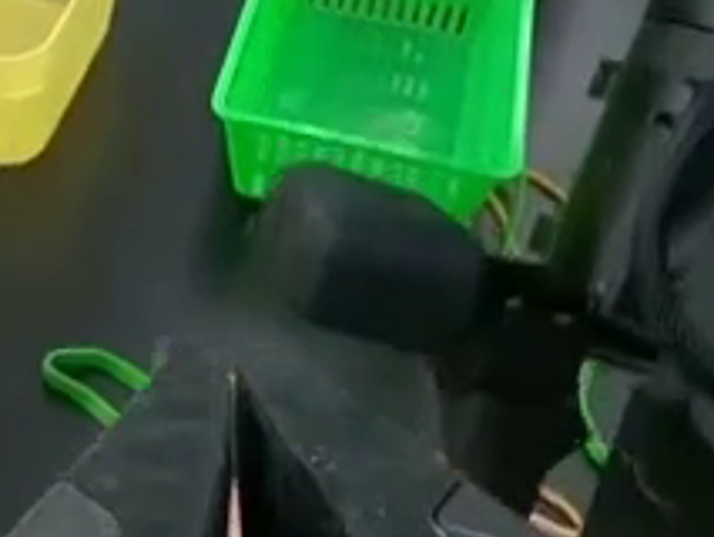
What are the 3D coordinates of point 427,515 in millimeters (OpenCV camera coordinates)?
(4, 16, 73)

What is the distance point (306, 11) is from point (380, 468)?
0.456 metres

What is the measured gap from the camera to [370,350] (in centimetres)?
23.5

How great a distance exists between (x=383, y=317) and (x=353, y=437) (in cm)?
14.9

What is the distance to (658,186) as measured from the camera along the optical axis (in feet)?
0.765

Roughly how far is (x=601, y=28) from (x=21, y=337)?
0.327 m

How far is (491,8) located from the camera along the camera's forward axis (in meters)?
0.507

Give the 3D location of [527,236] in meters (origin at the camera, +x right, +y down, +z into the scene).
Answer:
(0.066, -0.013, 0.457)

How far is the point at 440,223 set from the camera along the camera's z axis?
241 mm

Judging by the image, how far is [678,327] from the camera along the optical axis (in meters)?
0.229

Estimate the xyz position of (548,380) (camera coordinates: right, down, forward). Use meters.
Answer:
(0.040, 0.024, 0.253)

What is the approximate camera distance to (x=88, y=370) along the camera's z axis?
380 mm

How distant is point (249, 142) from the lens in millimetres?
407

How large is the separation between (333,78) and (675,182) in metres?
0.281

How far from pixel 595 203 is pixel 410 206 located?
1.63 inches

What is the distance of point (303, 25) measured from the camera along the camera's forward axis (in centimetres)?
51.1

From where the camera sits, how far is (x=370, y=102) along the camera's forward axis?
19.25 inches
